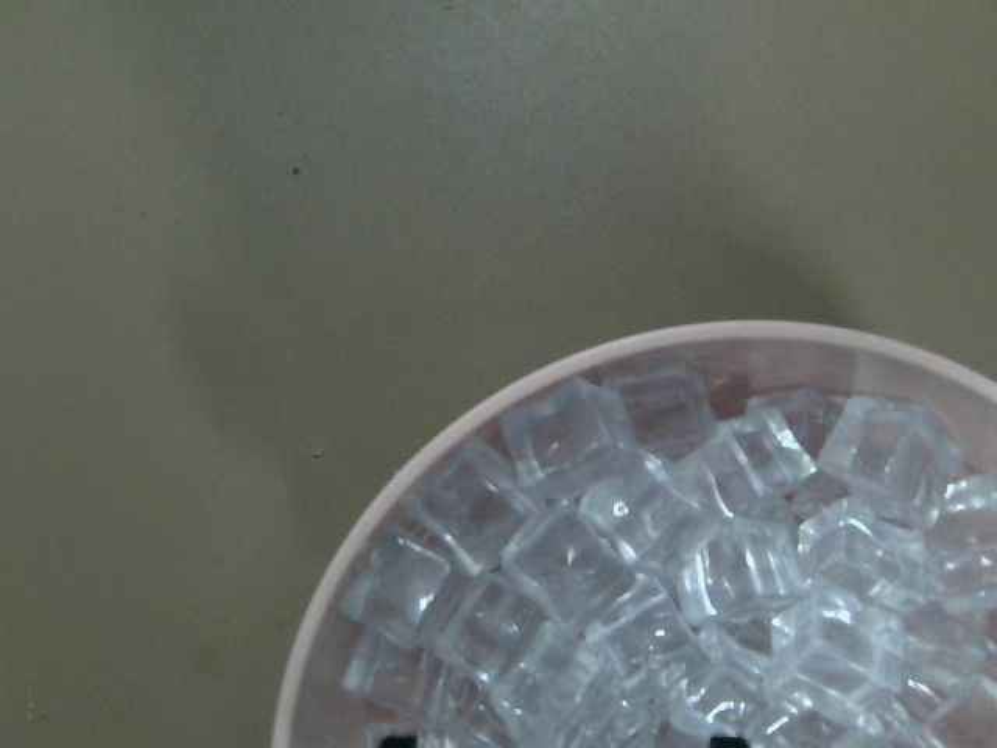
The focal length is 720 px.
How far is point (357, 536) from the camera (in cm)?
17.7
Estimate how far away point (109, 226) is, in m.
0.245
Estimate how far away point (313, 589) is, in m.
0.250
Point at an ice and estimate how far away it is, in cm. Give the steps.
Location: (888, 451)
Edge pixels: (869, 503), (918, 406)
Apparent span = sqrt((918 - 869)^2 + (503 - 406)^2) = 109 px
True span: about 2.8 cm
Depth = focal length * true span / apparent span = 720 * 2.8 / 109 = 18.5 cm
